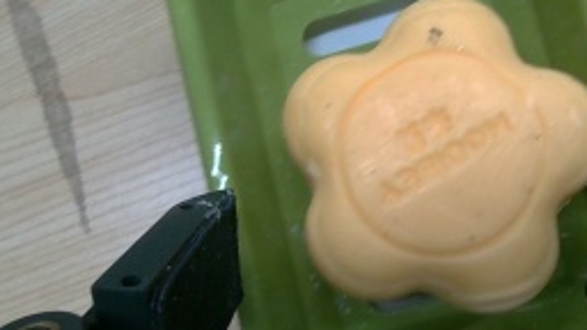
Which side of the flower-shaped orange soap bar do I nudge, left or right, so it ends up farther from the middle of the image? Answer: Left
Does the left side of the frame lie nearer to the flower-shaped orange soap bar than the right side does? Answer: No
